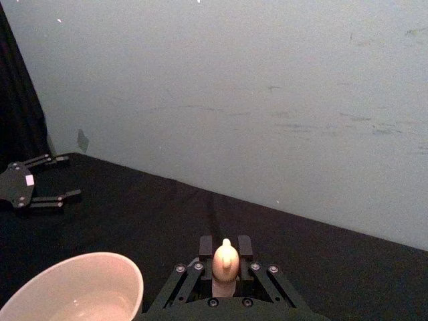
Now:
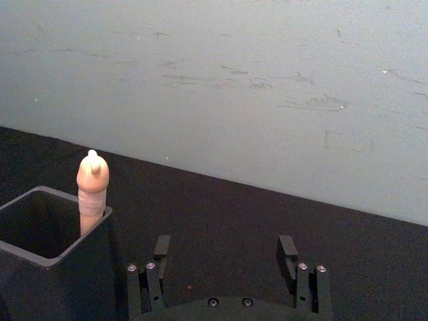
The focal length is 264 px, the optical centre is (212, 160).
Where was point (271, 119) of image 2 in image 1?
[400, 166]
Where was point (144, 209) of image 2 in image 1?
[263, 258]
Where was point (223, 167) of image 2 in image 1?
[340, 214]
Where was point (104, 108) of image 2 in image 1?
[218, 154]
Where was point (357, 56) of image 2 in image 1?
out of view
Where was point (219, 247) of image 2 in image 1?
[349, 310]
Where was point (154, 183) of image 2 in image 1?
[269, 229]
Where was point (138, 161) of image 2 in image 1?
[250, 204]
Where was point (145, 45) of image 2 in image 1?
[259, 98]
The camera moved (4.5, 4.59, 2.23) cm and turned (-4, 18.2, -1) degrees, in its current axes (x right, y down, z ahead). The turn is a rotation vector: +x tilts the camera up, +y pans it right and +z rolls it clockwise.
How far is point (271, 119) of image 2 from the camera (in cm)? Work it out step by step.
In image 1: (400, 166)
Lens distortion: small
Corrected for the turn = (400, 166) rotated by (4, -18.2, 1) degrees = (294, 150)
Parallax in y = 150 - 119 = 31 px
Pixels from centre = 150 - 160 = -10 px
Depth = (focal length × move down - pixels from centre × move ahead) / parallax = (264 × 4.59 - (-10) × 2.23) / 31 = (1211.76 - (-22.3)) / 31 = 1234.06 / 31 = 39.8 cm
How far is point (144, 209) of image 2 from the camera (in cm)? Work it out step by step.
In image 1: (263, 258)
Lens distortion: small
Corrected for the turn = (263, 258) rotated by (4, -18.2, 1) degrees = (177, 237)
Parallax in x = 177 - 144 = 33 px
Pixels from centre = 177 - 212 = -35 px
Depth = (focal length × move right - pixels from centre × move ahead) / parallax = (264 × 4.5 - (-35) × 2.23) / 33 = (1188 - (-78.05)) / 33 = 1266.05 / 33 = 38.4 cm
